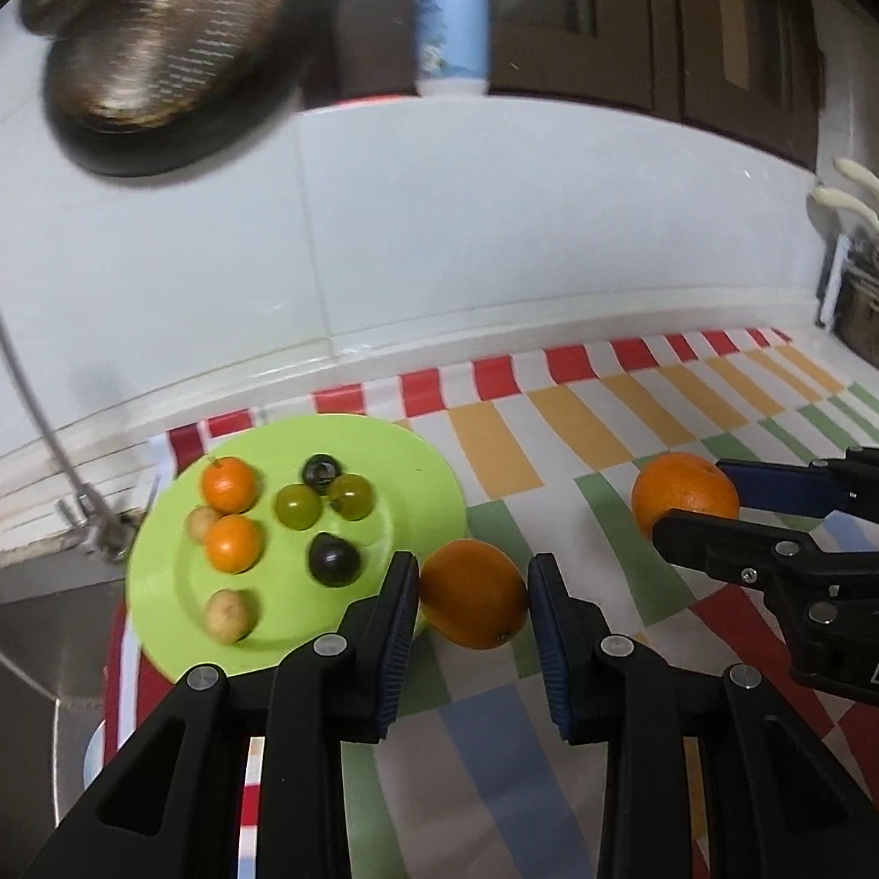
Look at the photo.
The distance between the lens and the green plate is two hundred forty-nine millimetres.
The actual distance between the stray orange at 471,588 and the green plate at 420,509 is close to one hundred forty millimetres.
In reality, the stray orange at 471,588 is thirty-three millimetres wide.
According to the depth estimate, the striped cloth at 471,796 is one hundred thirty-eight millimetres from the camera.
